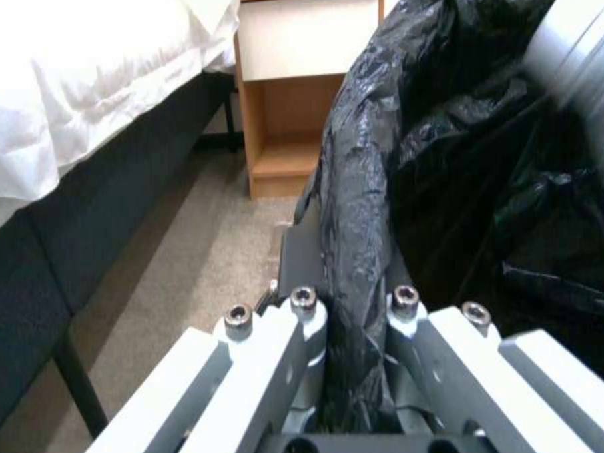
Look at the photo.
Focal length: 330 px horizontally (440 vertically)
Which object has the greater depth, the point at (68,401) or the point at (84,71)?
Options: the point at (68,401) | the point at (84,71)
the point at (68,401)
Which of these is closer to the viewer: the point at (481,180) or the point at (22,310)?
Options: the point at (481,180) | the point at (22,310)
the point at (481,180)
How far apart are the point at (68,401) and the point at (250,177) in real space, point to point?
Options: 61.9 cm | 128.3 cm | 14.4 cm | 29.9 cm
61.9 cm
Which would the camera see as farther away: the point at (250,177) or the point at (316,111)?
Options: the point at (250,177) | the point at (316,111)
the point at (316,111)
